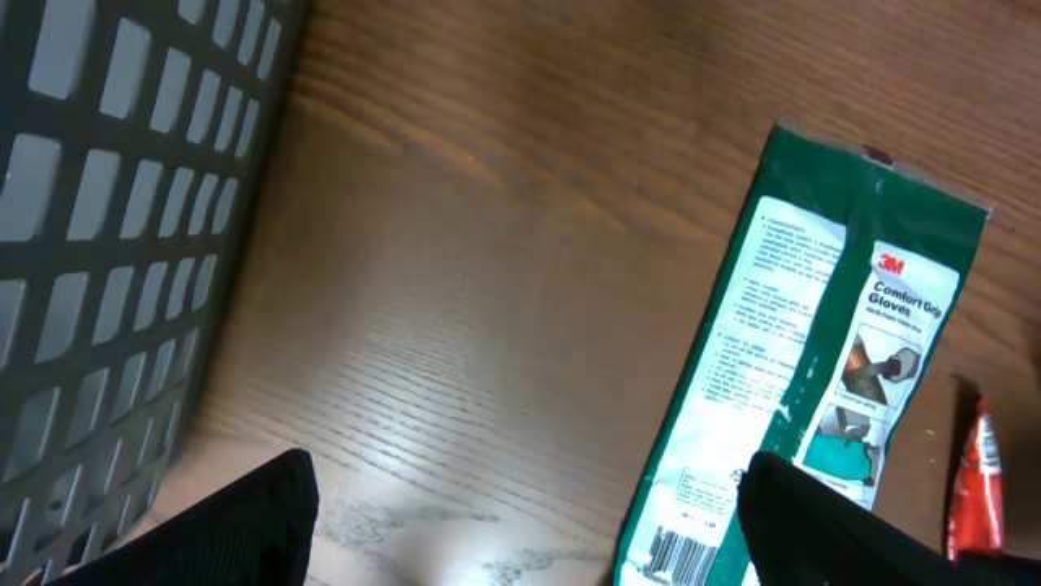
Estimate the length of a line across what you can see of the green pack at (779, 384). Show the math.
Real span ~ 12.2 cm
Opposite edges: (691, 351), (893, 427)
Span in the image = sqrt((893 - 691)**2 + (427 - 351)**2) = 216 px
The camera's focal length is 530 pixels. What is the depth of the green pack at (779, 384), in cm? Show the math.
Depth = focal length * real span / span in the image = 530 * 12.2 / 216 = 29.9 cm
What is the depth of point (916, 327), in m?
0.296
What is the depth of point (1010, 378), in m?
0.313
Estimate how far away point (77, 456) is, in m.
0.181
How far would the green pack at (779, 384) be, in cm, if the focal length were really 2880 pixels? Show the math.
Depth = focal length * real span / span in the image = 2880 * 12.2 / 216 = 162.7 cm
